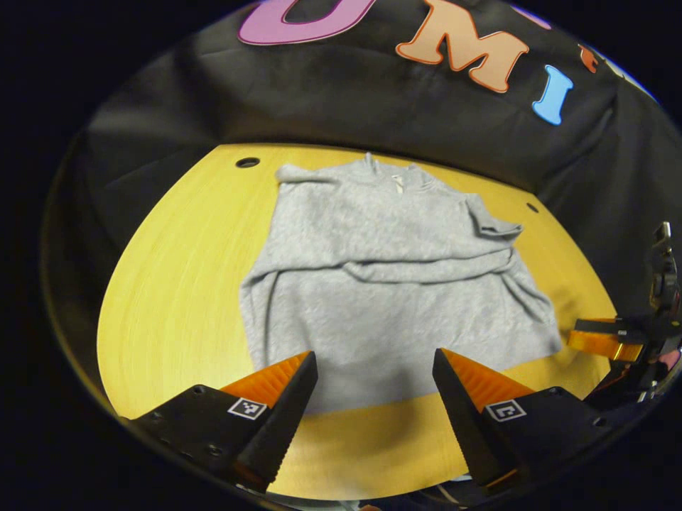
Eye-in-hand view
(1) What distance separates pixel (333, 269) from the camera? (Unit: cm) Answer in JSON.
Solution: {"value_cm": 25.4}
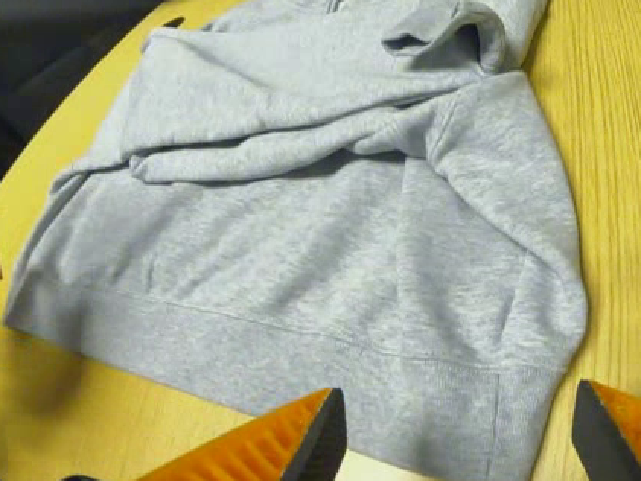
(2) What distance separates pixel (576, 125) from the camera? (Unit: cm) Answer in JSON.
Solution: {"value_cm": 22.8}
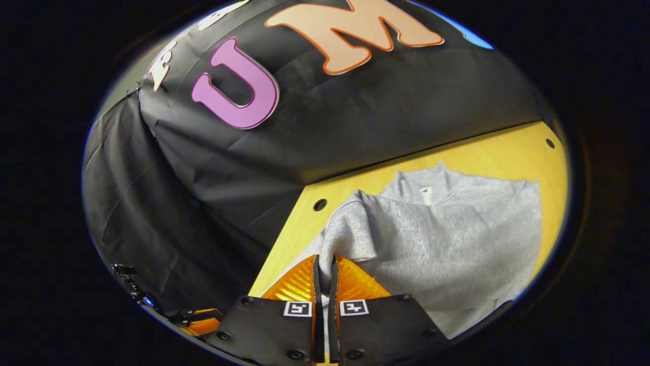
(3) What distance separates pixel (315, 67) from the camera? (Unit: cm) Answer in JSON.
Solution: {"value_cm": 30.0}
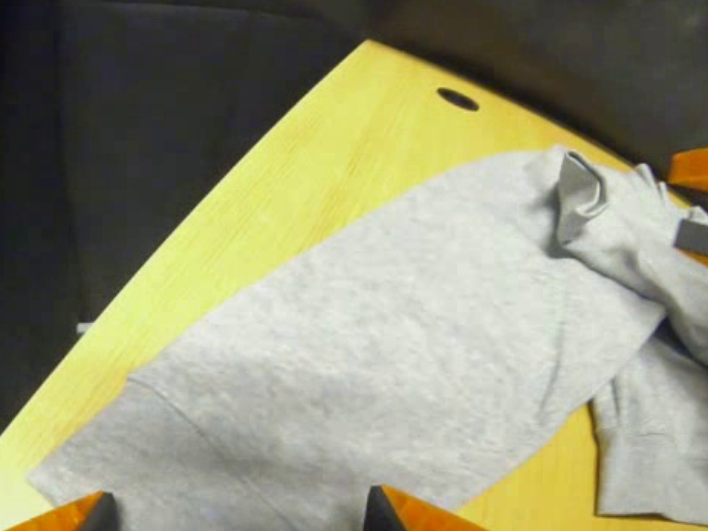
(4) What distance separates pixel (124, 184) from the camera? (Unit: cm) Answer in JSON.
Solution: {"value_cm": 65.9}
